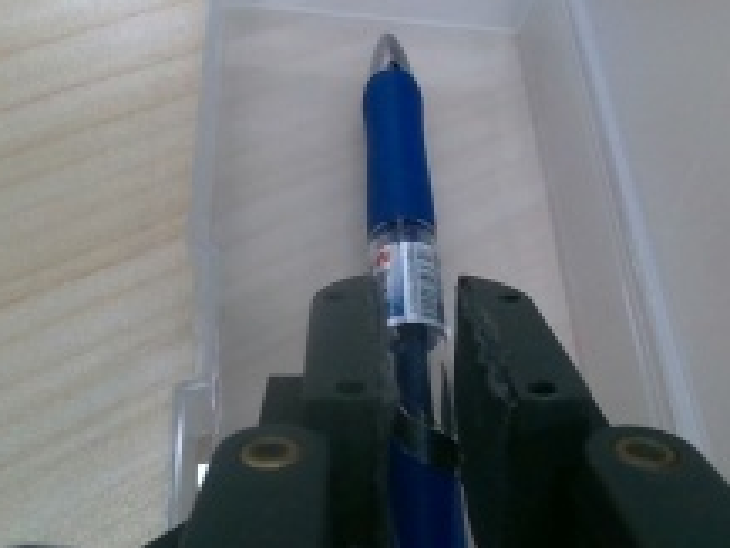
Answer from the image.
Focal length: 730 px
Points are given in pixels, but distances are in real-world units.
* **pixel (381, 304) ↔ pixel (634, 485) distance:** 4 cm
* **farther one between pixel (247, 324) and pixel (381, 304):** Pixel (247, 324)
* **viewer distance to pixel (72, 458):** 11 cm
* **depth to pixel (671, 166):** 14 cm
